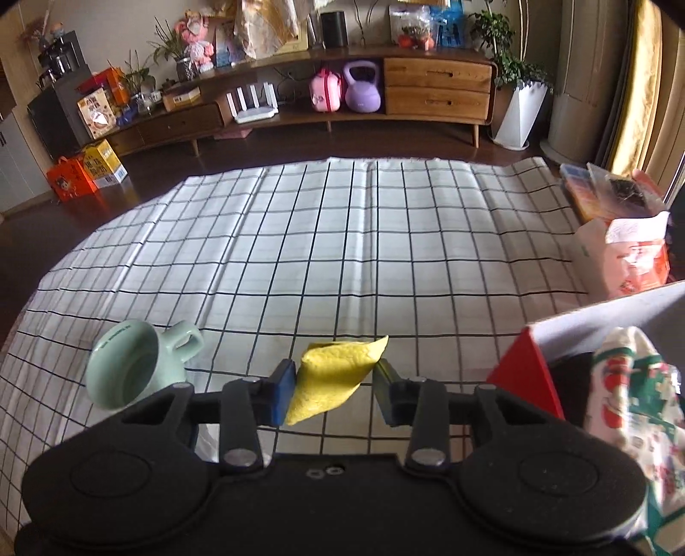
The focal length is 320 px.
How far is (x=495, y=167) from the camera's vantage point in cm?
43.4

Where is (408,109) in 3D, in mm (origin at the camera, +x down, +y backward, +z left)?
(-830, -1266, -327)

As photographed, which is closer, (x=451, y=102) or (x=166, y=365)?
(x=166, y=365)

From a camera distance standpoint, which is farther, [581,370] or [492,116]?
[492,116]

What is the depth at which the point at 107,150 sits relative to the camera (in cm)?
146.3

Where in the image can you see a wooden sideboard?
[436,86]

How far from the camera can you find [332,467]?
55mm

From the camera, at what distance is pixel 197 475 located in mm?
47

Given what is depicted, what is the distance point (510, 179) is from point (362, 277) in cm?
29.5

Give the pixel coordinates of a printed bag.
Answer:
[629,397]

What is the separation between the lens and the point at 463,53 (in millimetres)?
1096

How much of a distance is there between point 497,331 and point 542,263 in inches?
4.38

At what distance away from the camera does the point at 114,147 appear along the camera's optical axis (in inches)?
59.77

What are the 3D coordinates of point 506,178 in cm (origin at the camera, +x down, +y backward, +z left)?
(-17.0, -41.3, -25.7)

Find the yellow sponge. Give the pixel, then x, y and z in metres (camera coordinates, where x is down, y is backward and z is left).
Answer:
(332, 377), at (0.036, -0.132, 0.002)

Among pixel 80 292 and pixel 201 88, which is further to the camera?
pixel 201 88

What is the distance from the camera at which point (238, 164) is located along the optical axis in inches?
57.04

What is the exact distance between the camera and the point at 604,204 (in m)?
0.302

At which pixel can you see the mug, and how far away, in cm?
(132, 367), 25.4 cm

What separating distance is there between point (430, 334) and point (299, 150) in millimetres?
1399

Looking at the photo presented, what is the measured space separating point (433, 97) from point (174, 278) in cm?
135.1
